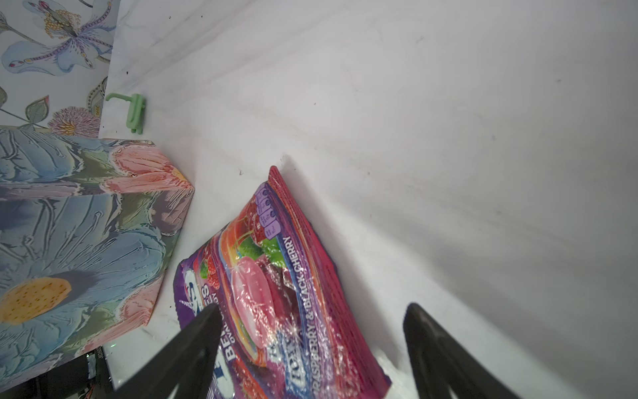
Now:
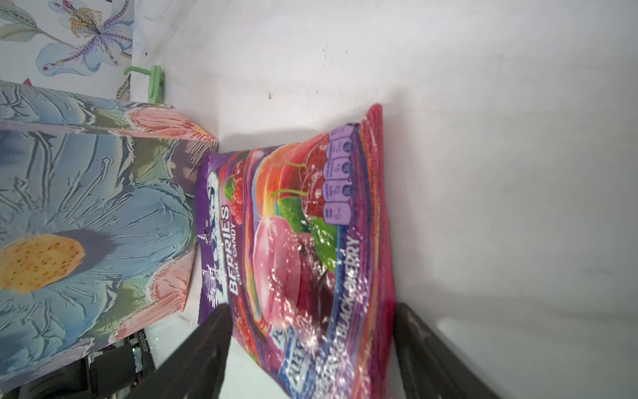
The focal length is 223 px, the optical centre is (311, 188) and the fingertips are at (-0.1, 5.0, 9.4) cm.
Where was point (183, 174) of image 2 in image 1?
[161, 218]
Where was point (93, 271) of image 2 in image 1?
[75, 302]
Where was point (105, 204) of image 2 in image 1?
[93, 249]
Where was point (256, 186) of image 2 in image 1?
[221, 251]
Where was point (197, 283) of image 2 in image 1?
[163, 302]
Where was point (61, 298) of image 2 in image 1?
[45, 325]
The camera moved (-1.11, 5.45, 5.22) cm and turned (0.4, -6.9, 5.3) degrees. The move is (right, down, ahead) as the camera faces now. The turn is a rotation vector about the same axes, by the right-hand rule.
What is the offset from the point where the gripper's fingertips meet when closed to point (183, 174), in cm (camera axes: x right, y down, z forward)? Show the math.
Same point in image 1: (161, 218)
Lens distortion: small
Corrected for the turn = (161, 218) rotated by (-0.4, 6.9, -5.3) degrees = (200, 229)
Shift in y = 229 - 174 = 55 px
Pixels from centre = 229 - 188 = 41 px
Depth = (focal length · move down - pixels from centre · move ahead) / shift = (223 · 5.45 - 41 · 5.22) / 55 = (1215.35 - 214.02) / 55 = 1001.33 / 55 = 18.2 cm
Right of the camera = (x - centre x) · depth / focal length = (183 - 311) · 18.2 / 223 = -10.4 cm
Down from the camera = (y - centre y) · depth / focal length = (174 - 188) · 18.2 / 223 = -1.1 cm
From the fingertips = (right, down, depth) - fingertips = (-10.4, -1.1, 18.2) - (-0.1, 5.0, 9.4) = (-10.3, -6.1, 8.8) cm
Between the fingers? no
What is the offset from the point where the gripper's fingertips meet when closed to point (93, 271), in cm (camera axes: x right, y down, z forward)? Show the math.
Same point in image 1: (75, 302)
Lens distortion: small
Corrected for the turn = (75, 302) rotated by (-0.4, 6.9, -5.3) degrees = (135, 310)
Shift in x = 135 - 93 = 42 px
Pixels from centre = 135 - 311 = -176 px
Depth = (focal length · move right - pixels from centre · move ahead) / shift = (223 · (-1.11) - (-176) · 5.22) / 42 = (-247.53 - (-918.72)) / 42 = 671.19 / 42 = 16.0 cm
Right of the camera ≈ -15.6 cm
Down from the camera ≈ 5.6 cm
From the fingertips = (right, down, depth) - fingertips = (-15.6, 5.6, 16.0) - (-0.1, 5.0, 9.4) = (-15.5, 0.6, 6.6) cm
Between the fingers? no
